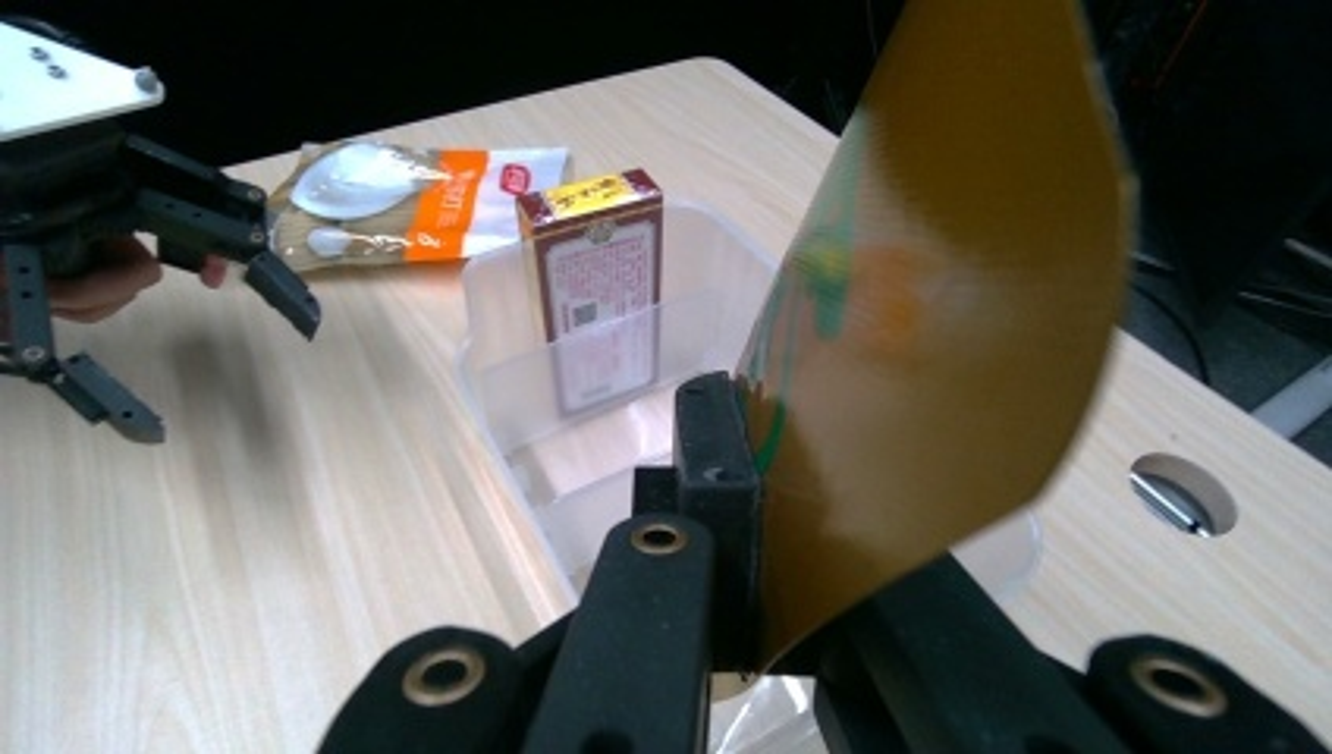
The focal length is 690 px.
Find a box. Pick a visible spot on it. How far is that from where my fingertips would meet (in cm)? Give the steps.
Where the fingertips would meet: at (719, 416), depth ≈ 11.2 cm
Box: at (589, 221), depth ≈ 28.4 cm
Ahead = object depth - fingertip depth = 28.4 - 11.2 = 17.2 cm
Right of the fingertips ≈ -4.0 cm
Down from the fingertips ≈ -7.1 cm
Straight-line distance = sqrt(ahead^2 + right^2 + down^2) = sqrt(17.2^2 + (-4.0)^2 + (-7.1)^2) = 19.0 cm
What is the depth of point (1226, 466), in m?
0.36
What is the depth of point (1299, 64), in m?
1.12
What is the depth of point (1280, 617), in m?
0.30
